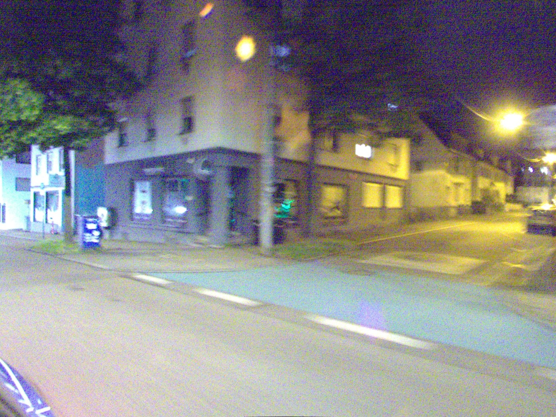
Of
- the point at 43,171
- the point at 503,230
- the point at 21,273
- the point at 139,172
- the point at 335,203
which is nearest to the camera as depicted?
the point at 21,273

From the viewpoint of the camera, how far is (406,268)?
937cm

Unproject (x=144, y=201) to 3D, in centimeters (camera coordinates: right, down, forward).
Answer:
(-660, -33, 1744)

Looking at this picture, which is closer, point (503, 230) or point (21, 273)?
point (21, 273)

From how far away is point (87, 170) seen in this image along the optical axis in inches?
967

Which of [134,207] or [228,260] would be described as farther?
[134,207]

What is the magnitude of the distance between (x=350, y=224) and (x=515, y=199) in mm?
60015

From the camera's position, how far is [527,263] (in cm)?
1039

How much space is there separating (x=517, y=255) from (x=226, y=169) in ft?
35.6

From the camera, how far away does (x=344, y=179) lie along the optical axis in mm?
19661

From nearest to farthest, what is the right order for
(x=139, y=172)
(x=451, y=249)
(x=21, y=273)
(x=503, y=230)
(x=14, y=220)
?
(x=21, y=273) < (x=451, y=249) < (x=139, y=172) < (x=503, y=230) < (x=14, y=220)

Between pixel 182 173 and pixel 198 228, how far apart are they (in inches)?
96.3

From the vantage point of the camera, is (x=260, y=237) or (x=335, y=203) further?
(x=335, y=203)

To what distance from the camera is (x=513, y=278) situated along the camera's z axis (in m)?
8.21

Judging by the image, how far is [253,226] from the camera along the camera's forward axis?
14.5 meters

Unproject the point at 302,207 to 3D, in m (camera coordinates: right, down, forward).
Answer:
(1.21, -0.06, 16.91)

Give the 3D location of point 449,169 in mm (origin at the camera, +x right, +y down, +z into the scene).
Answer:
(19370, -4338, 38566)

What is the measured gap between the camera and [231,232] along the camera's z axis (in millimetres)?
14811

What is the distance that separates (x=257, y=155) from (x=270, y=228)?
13.4ft

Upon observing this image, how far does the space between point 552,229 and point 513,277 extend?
600 inches

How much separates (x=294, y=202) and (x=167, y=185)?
5927 mm

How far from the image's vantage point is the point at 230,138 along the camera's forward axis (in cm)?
1358

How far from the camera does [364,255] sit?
11.9 m
